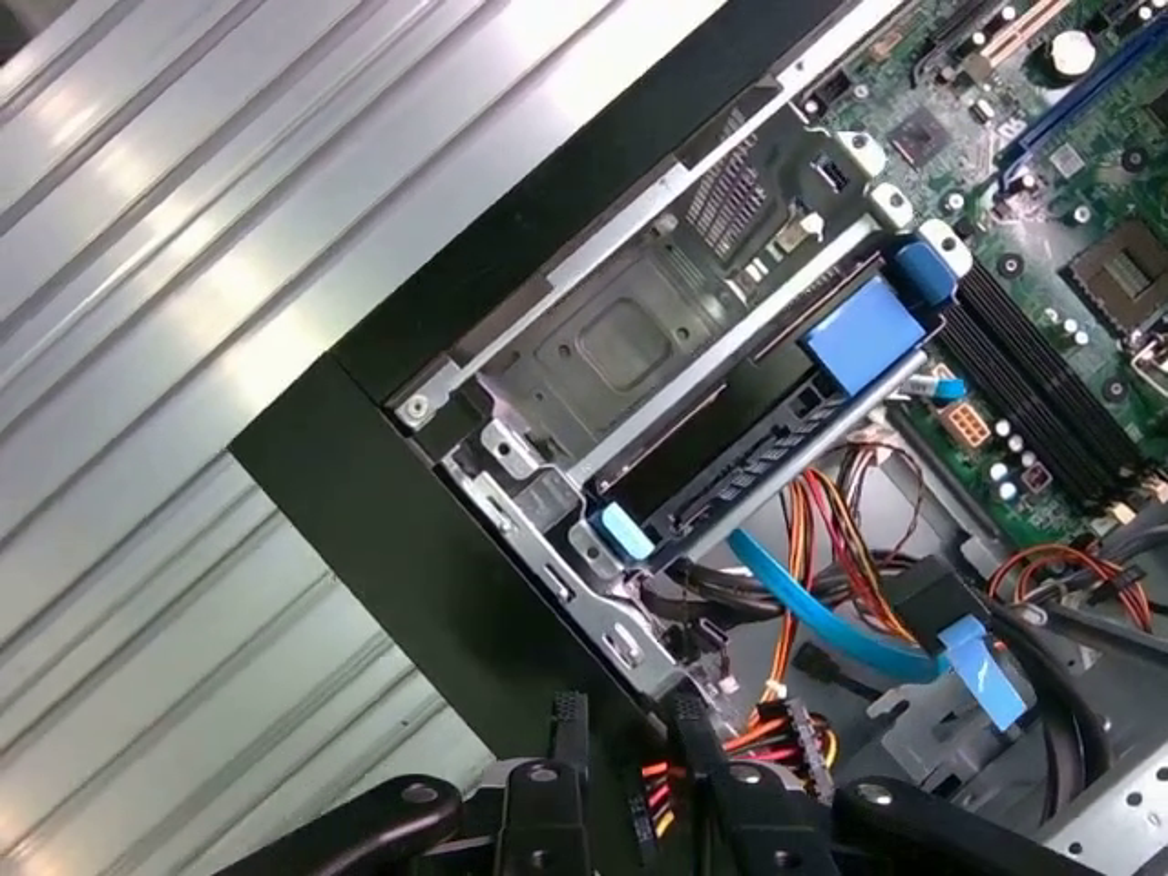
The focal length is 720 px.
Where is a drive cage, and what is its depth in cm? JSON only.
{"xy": [621, 345], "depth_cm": 34.6}
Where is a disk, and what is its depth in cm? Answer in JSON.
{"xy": [787, 457], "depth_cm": 20.2}
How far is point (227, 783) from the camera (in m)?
0.35
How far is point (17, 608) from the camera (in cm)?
35.5
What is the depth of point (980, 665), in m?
0.15
